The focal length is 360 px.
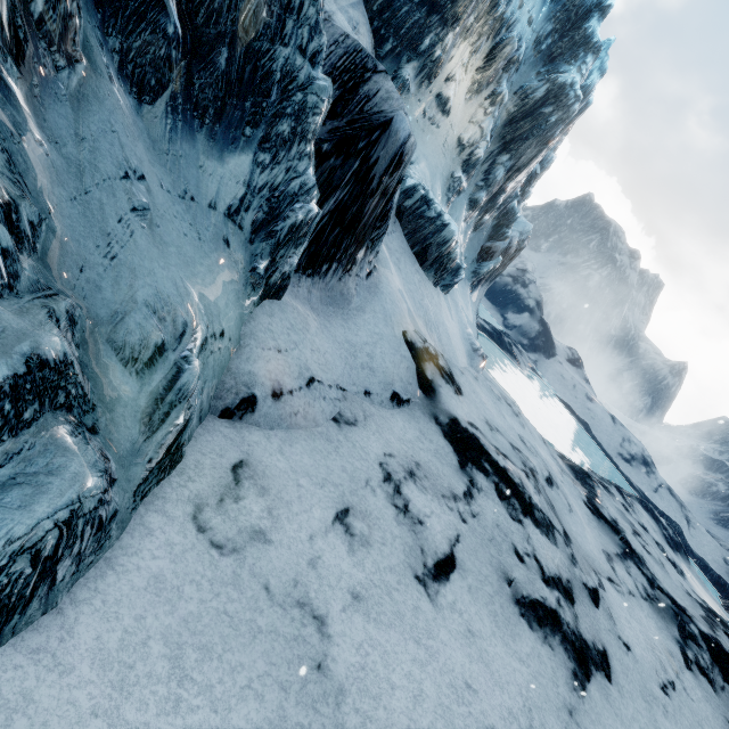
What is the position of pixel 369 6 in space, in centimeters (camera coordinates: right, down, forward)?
(14, -984, 1001)

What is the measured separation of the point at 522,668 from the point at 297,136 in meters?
6.75

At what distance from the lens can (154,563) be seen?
8.27ft

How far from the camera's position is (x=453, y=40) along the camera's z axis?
11.0 metres

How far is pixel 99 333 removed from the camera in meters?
2.27

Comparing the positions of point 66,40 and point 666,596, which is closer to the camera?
point 66,40

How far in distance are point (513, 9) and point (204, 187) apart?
50.1ft

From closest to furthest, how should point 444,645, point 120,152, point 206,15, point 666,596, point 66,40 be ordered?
point 66,40 < point 120,152 < point 206,15 < point 444,645 < point 666,596

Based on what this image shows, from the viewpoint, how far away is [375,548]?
13.0 ft

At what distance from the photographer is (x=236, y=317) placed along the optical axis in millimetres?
3742

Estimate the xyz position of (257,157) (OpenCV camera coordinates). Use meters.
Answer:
(-1.06, -2.06, 3.63)

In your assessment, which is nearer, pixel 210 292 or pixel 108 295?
pixel 108 295

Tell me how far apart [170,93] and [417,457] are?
5.31 metres

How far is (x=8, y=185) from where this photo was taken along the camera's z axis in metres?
1.73

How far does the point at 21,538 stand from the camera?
1557 millimetres

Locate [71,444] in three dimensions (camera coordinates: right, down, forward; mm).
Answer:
(-1487, 407, 1848)

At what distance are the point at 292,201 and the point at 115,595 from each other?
12.2 feet

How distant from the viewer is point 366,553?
384cm

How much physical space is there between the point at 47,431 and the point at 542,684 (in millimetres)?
6018

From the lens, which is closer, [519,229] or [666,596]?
[666,596]

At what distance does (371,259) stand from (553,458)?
10775mm

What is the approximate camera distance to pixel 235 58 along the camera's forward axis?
10.6 ft

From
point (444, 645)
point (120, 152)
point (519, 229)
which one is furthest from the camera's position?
point (519, 229)
